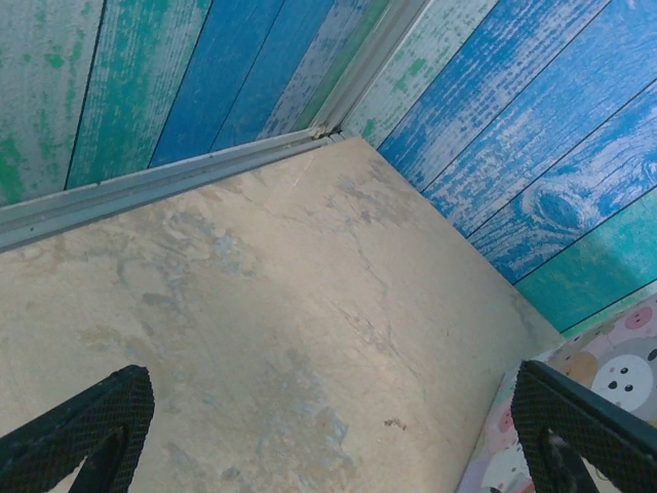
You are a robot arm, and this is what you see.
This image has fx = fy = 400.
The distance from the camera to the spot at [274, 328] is 308 millimeters.
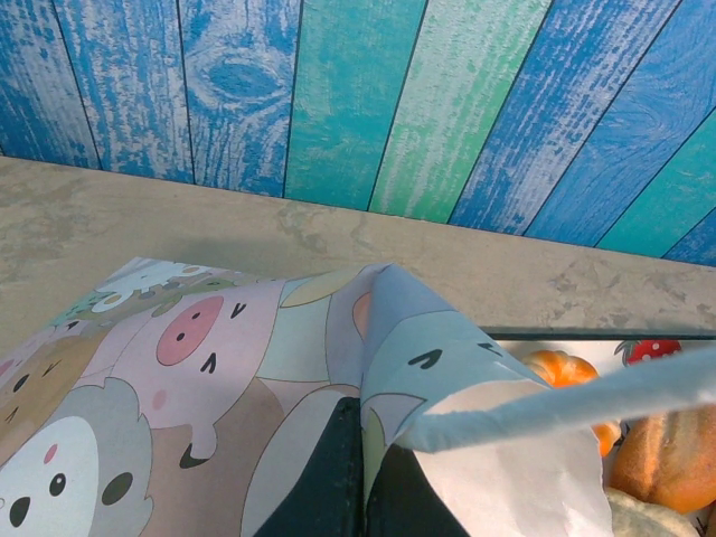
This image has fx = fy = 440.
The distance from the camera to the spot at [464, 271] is 448 millimeters.
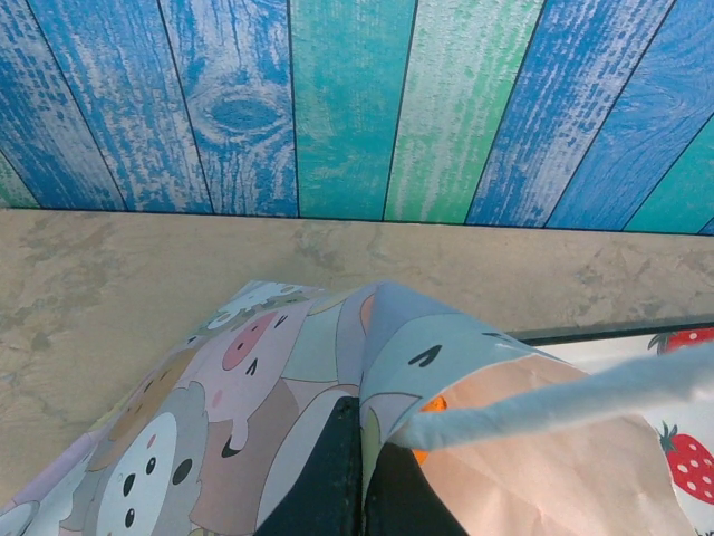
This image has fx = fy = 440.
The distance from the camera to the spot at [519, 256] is 460 millimeters.
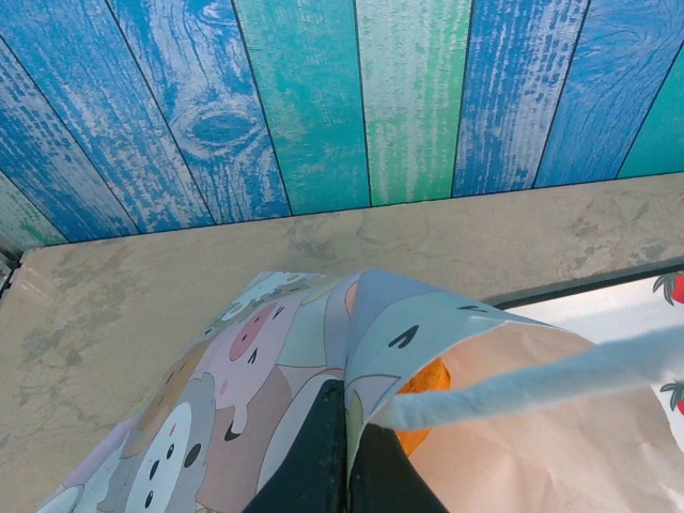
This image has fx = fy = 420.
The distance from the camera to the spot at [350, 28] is 343 millimeters.
